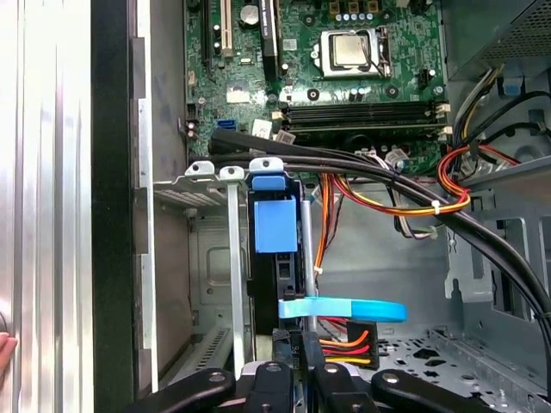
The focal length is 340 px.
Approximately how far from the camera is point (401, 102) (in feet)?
1.032

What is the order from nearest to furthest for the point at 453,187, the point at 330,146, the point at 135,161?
the point at 135,161, the point at 453,187, the point at 330,146

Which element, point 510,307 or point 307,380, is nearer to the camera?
point 307,380

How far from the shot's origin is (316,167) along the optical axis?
0.247 meters

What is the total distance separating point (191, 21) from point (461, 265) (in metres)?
0.328

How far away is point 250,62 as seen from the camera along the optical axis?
1.058ft

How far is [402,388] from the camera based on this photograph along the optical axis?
9.8 cm

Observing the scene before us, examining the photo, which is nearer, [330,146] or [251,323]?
[251,323]

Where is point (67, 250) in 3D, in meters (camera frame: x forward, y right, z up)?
(0.330, -0.204, -0.039)

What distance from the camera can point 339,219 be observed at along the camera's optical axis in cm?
32.8

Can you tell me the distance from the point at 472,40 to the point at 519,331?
0.775ft

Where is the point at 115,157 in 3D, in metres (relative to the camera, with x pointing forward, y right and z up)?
(0.158, -0.075, 0.025)

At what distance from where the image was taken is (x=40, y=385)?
0.321m

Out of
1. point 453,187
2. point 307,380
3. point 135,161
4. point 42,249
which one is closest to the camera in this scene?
point 307,380

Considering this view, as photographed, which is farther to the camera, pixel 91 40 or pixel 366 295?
pixel 366 295

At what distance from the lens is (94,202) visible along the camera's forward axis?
156 millimetres

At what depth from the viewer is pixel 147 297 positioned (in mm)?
161

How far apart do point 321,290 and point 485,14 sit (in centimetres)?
26.9

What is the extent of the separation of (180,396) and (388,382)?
0.197 ft

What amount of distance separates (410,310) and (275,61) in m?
0.253

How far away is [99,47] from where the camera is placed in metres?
0.162

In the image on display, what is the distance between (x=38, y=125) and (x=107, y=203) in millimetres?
257

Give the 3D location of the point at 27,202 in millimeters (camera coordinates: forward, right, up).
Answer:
(333, -246, 8)
